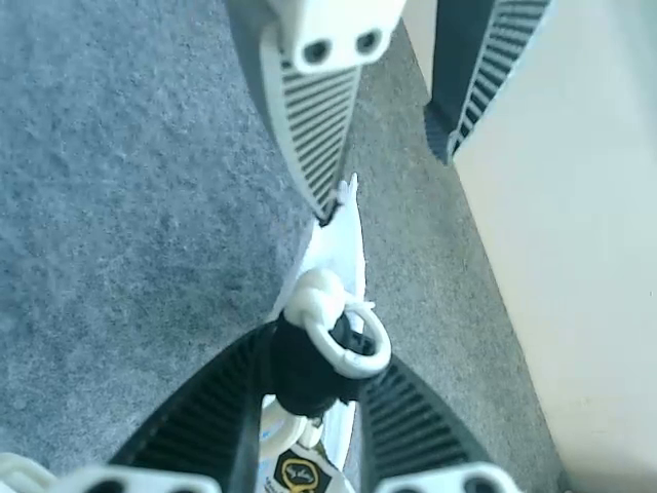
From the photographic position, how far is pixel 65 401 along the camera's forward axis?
0.779ft

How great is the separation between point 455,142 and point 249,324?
0.224 metres

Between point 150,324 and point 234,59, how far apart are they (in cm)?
21.8

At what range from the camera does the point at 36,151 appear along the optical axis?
0.255 meters

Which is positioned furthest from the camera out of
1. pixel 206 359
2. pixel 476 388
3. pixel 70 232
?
pixel 476 388

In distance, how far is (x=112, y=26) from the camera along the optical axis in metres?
0.304

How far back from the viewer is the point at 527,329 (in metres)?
0.572

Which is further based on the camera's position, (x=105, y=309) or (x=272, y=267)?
(x=272, y=267)

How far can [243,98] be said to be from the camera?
36.6cm

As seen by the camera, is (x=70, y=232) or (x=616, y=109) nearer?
(x=70, y=232)

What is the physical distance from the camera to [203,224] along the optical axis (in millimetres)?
314

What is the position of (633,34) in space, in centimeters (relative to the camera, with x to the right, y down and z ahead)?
(27.5, -19.9, 43.2)

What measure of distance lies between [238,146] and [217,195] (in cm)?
4.8

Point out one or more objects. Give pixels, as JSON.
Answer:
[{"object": "pouch", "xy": [339, 236]}, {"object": "white ring", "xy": [354, 333]}]

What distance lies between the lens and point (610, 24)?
1.454 ft

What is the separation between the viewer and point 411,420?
9.1 centimetres

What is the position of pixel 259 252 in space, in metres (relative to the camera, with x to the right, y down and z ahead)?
(-0.060, 0.004, 0.339)

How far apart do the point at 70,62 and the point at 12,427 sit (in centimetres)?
20.7
